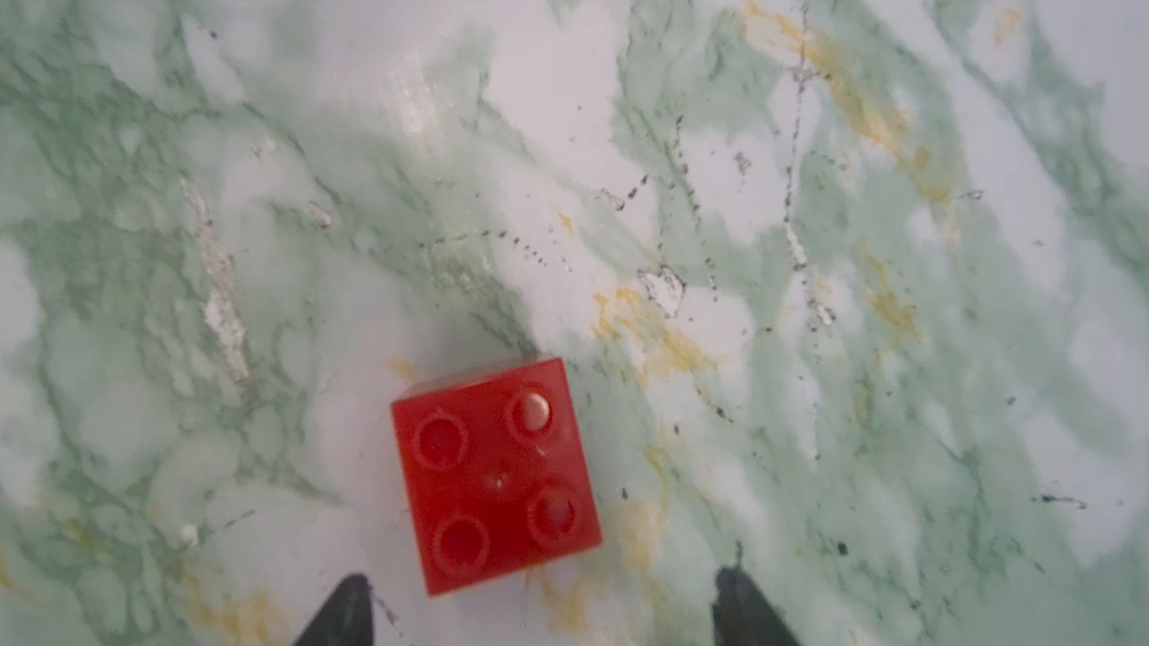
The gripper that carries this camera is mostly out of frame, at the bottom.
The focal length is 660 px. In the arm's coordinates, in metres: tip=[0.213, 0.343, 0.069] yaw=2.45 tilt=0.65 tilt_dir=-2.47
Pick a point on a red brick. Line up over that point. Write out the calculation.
Red brick: pixel (494, 470)
Spot straight below the gripper: (534, 567)
Offset right in the picture ≈ -0.007 m
Offset up in the picture ≈ 0.016 m
Picture right, in the arm's axes = (cos(yaw), sin(yaw)) = (cos(2.45), sin(2.45)) = (-0.770, 0.638)
Picture up, in the arm's axes = (-sin(yaw), cos(yaw)) = (-0.638, -0.770)
Move = offset right * picture right + offset up * picture up = -0.007 * (-0.770, 0.638) + 0.016 * (-0.638, -0.770) = (-0.005, -0.017) m
Target = tip + move = (0.213, 0.343) + (-0.005, -0.017) = (0.208, 0.326) m
Distance to move = sqrt((-0.005)^2 + (-0.017)^2) = 0.018 m
Lined up already (within 0.02 m)? 0.018 < 0.02, so yes
